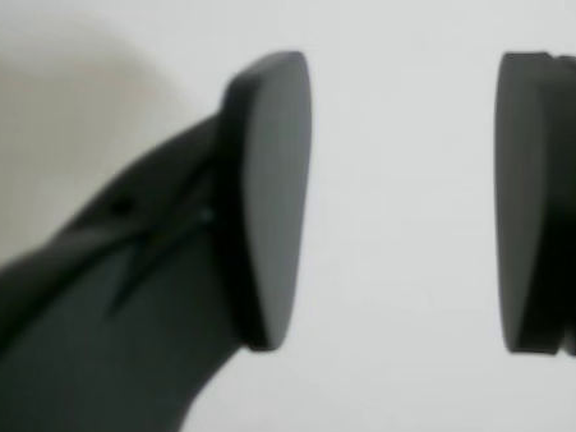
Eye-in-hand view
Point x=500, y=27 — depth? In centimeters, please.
17.5 centimeters.
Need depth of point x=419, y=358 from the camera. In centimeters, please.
17.6 centimeters.
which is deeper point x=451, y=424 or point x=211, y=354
Point x=451, y=424.
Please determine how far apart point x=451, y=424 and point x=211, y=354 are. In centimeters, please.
9.6 centimeters.
